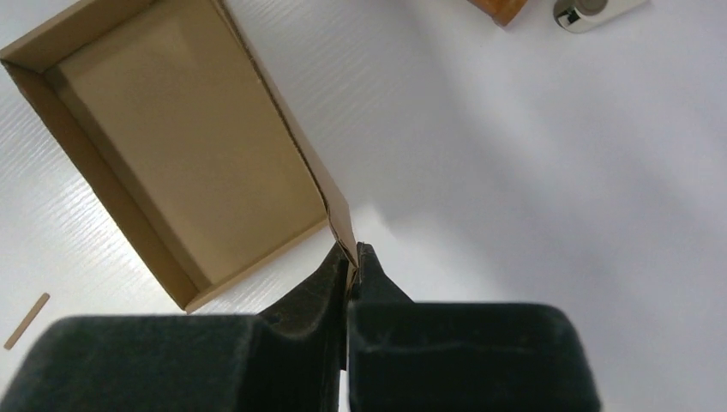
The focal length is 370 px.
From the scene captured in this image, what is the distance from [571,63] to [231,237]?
0.292m

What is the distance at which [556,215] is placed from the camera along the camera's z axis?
294 millimetres

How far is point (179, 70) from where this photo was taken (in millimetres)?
265

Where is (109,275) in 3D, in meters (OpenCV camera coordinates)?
(-0.194, 0.053, 0.274)

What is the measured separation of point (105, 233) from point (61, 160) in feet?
0.199

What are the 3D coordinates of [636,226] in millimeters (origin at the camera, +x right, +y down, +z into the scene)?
(217, 18, 300)

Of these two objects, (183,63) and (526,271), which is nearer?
(183,63)

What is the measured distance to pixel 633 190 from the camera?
298mm

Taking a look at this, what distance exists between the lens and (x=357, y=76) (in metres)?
0.276

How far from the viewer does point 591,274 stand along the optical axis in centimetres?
30.0

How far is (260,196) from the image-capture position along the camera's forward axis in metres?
0.276

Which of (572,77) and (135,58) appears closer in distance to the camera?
(135,58)

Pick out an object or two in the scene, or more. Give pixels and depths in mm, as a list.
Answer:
- tray [189, 147]: 270 mm

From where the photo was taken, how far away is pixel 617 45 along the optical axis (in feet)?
0.946

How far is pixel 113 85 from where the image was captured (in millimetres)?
261

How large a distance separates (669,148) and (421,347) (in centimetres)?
36.0

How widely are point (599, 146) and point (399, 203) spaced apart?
0.545ft
